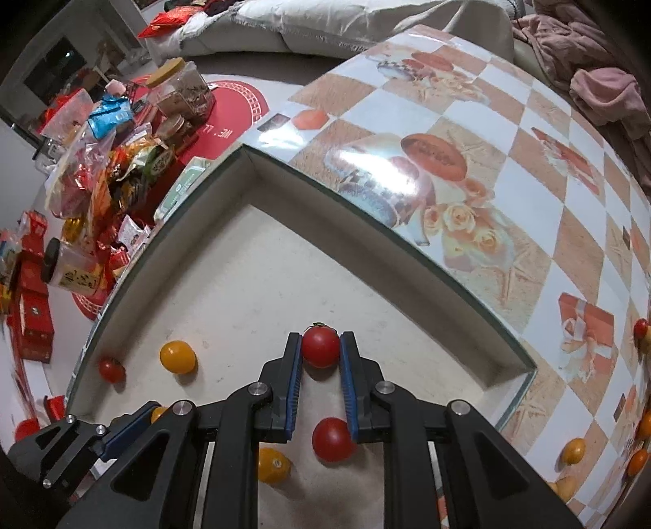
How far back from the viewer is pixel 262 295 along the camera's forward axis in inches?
5.64

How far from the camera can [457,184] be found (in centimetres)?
14.5

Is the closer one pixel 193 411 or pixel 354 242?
pixel 193 411

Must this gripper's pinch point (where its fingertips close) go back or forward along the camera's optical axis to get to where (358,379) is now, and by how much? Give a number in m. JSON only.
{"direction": "back", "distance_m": 0.047}

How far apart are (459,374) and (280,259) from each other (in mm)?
124

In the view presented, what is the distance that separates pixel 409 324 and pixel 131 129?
0.767m

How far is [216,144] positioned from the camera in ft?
1.509

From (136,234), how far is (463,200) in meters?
0.484

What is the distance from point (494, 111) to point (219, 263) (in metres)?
0.280

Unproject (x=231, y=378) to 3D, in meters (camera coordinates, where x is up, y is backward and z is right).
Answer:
(-0.059, -0.132, -0.051)

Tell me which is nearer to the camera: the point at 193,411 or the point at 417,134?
the point at 193,411

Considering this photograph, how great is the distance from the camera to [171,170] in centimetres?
39.3

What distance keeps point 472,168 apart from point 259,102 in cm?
53.9

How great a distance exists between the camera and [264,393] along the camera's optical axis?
7.5 cm

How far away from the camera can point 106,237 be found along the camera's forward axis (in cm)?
36.6

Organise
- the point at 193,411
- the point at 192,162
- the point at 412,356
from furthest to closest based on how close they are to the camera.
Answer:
the point at 192,162 > the point at 412,356 > the point at 193,411

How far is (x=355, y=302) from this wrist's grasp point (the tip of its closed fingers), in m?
0.030

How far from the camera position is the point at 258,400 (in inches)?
2.81

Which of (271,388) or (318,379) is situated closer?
(271,388)

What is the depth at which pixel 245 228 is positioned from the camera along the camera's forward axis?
0.517 feet

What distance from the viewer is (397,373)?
12.1 cm

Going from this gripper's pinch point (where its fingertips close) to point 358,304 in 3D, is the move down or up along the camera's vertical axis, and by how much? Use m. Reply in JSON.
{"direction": "up", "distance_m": 0.022}

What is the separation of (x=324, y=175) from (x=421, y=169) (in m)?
0.068

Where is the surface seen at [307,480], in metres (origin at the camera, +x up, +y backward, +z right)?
(-0.117, -0.110, -0.007)

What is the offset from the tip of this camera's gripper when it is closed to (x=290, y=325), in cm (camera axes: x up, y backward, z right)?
(1.0, -0.7, -1.7)

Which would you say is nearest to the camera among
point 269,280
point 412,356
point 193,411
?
point 193,411

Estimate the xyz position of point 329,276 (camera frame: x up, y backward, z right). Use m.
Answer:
(0.001, -0.140, 0.006)
